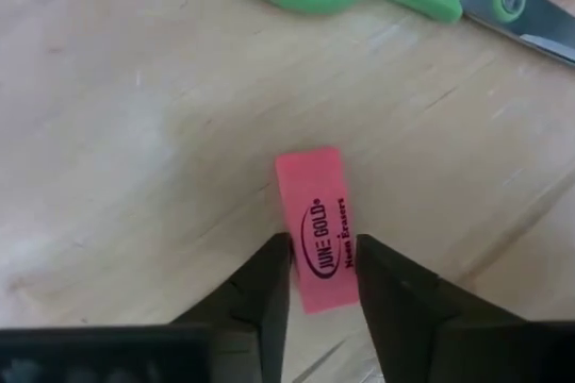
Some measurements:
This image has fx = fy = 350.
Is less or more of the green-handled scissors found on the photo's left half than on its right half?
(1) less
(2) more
1
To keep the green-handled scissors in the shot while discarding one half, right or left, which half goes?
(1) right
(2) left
2
